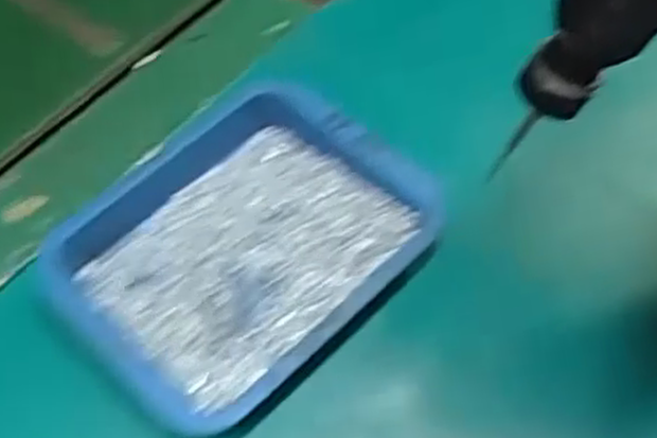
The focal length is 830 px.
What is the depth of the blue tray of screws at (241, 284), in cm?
37.6
